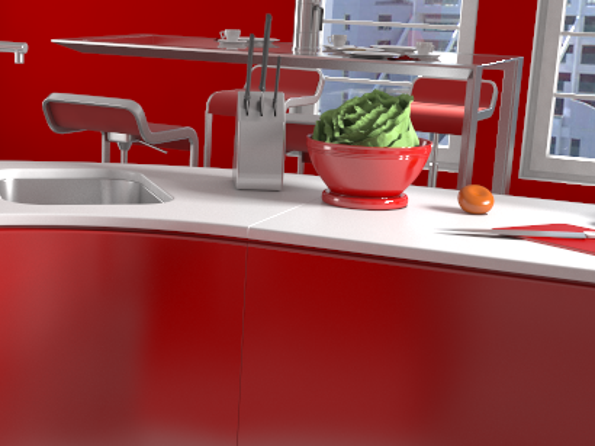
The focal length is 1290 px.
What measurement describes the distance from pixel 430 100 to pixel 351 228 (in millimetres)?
3955

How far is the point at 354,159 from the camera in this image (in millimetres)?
2294

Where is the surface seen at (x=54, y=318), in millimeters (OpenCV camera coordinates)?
(-417, 163, 2184)

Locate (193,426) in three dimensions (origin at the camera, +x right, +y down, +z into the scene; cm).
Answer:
(-18, 35, 222)

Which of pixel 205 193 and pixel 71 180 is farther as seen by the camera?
pixel 71 180

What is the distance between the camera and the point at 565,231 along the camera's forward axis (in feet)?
7.23

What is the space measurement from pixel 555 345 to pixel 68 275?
0.81 metres

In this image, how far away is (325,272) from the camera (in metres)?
2.09

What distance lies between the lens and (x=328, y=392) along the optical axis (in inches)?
83.6

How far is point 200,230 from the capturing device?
215 cm

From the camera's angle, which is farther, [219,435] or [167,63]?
[167,63]

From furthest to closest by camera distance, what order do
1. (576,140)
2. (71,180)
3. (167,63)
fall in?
(167,63) → (576,140) → (71,180)

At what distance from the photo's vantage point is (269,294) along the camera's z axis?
7.00 feet

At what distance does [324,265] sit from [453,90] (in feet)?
13.3

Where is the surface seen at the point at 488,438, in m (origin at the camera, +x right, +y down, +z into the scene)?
(0.30, 0.34, 2.04)

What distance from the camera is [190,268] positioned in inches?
85.4

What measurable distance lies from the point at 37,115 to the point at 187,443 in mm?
5939

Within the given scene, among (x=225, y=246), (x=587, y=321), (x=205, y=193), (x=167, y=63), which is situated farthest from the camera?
(x=167, y=63)

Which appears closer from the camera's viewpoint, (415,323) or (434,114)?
(415,323)

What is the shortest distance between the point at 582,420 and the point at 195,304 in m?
0.66

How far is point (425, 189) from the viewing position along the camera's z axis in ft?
8.56

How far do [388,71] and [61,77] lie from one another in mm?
3522

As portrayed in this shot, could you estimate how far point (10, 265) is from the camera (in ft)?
7.04
